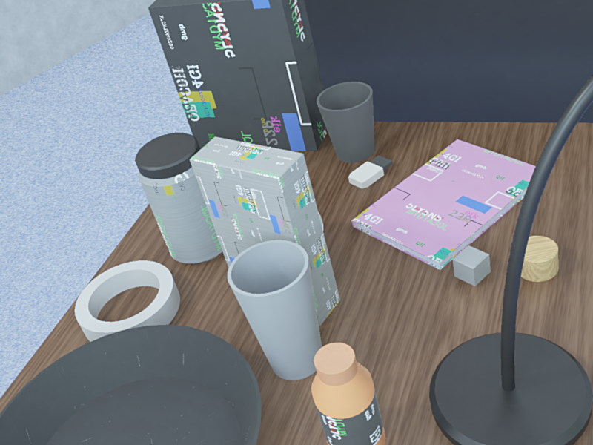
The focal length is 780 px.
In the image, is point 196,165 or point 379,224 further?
point 379,224

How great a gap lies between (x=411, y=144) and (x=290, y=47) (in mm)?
187

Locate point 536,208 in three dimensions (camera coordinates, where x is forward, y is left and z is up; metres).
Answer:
(0.505, -0.156, 0.009)

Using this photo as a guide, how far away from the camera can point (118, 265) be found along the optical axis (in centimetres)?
87.3

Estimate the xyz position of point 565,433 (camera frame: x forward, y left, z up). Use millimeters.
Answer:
(567, -197, -154)

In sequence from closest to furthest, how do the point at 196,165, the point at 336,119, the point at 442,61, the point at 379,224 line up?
1. the point at 196,165
2. the point at 379,224
3. the point at 336,119
4. the point at 442,61

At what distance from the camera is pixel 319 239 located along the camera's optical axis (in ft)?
2.285

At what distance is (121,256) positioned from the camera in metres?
0.885

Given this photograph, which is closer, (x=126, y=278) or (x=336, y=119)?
(x=126, y=278)

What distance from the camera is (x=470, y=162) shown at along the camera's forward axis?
34.07 inches

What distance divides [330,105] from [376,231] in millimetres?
200

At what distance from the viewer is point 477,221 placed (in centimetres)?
78.4

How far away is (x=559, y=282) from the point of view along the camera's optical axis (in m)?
0.708

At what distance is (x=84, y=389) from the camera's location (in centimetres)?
71.1

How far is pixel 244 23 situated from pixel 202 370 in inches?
15.90

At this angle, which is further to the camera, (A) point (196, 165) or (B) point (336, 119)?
(B) point (336, 119)

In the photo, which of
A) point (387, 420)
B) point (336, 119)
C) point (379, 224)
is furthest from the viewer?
point (336, 119)

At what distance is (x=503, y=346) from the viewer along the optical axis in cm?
57.8

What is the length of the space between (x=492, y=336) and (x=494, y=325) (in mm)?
35

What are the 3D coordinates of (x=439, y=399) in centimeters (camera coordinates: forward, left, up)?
(61.4, -11.3, -14.0)

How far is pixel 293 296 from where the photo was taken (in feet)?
2.031

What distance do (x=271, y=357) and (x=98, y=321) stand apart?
7.86 inches

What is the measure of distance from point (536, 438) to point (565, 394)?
0.046 meters
